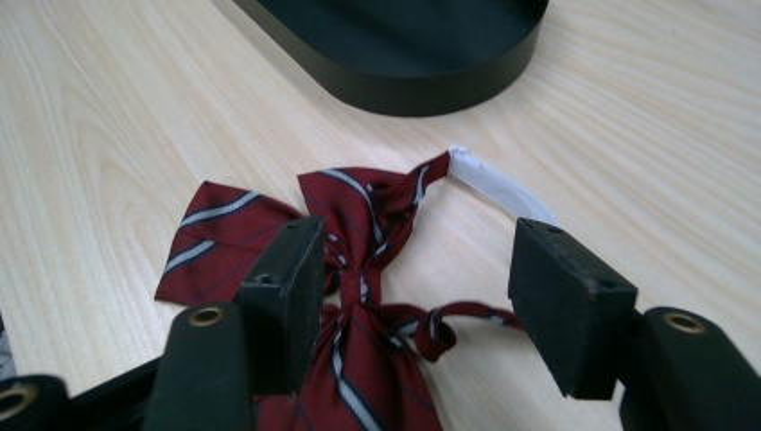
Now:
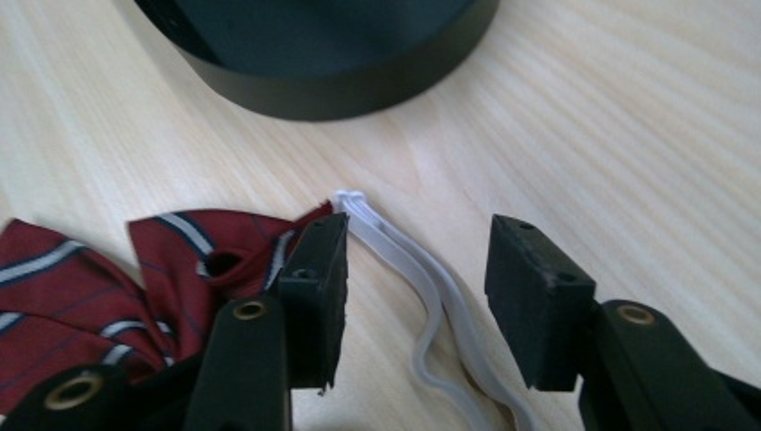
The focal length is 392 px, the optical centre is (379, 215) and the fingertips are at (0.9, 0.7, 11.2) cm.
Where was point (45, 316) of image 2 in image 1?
[232, 244]
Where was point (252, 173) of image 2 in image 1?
[376, 149]
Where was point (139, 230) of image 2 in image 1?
[306, 180]
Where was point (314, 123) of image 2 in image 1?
[419, 118]
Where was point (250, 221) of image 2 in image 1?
[383, 174]
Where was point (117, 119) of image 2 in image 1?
[270, 120]
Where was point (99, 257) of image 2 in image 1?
[275, 201]
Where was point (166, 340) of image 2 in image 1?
[337, 246]
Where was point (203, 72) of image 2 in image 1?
[335, 84]
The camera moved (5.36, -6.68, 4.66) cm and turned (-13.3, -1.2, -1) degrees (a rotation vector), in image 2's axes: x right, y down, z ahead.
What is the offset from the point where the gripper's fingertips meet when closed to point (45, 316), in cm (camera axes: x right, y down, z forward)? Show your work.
In image 1: (232, 244)
Lens distortion: small
Corrected for the turn = (232, 244) rotated by (13.3, 1.2, 1) degrees = (240, 150)
Disparity in x = 240 - 45 = 195 px
Pixels from centre = 240 - 379 = -139 px
Depth = (focal length * move right - pixels from centre * move ahead) / disparity = (392 * 5.36 - (-139) * 4.66) / 195 = (2101.12 - (-647.74)) / 195 = 2748.86 / 195 = 14.1 cm
Right of the camera: about -12.2 cm
Down from the camera: about 3.7 cm
From the fingertips = (right, down, depth) - fingertips = (-12.2, 3.7, 14.1) - (0.9, 0.7, 11.2) = (-13.1, 3.0, 2.9) cm
Between the fingers? no
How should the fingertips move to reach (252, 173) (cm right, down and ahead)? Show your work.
In image 1: (376, 149)
Lens distortion: small
Corrected for the turn = (376, 149) rotated by (13.3, 1.2, 1) degrees = (386, 50)
Disparity in x = 386 - 252 = 134 px
Pixels from centre = 386 - 379 = 7 px
Depth = (focal length * move right - pixels from centre * move ahead) / disparity = (392 * 5.36 - 7 * 4.66) / 134 = (2101.12 - 32.62) / 134 = 2068.5 / 134 = 15.4 cm
Right of the camera = (x - centre x) * depth / focal length = (252 - 379) * 15.4 / 392 = -5.0 cm
Down from the camera = (y - centre y) * depth / focal length = (173 - 215) * 15.4 / 392 = -1.7 cm
From the fingertips = (right, down, depth) - fingertips = (-5.0, -1.7, 15.4) - (0.9, 0.7, 11.2) = (-5.9, -2.4, 4.2) cm
Between the fingers? no
